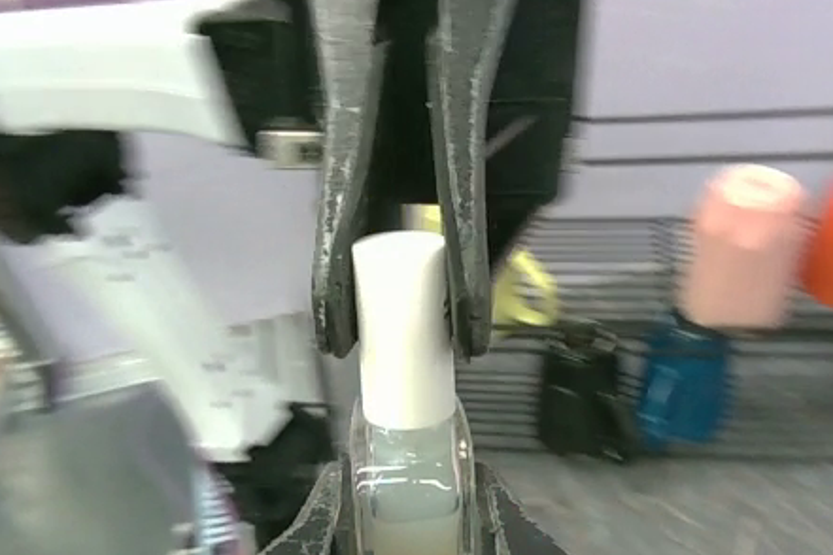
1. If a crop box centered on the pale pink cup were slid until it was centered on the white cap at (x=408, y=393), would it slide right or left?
Left
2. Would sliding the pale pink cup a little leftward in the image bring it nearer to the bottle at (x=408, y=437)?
Yes
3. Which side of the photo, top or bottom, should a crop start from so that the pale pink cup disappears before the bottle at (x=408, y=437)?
Top
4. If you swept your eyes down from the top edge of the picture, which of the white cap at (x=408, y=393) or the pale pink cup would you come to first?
The pale pink cup
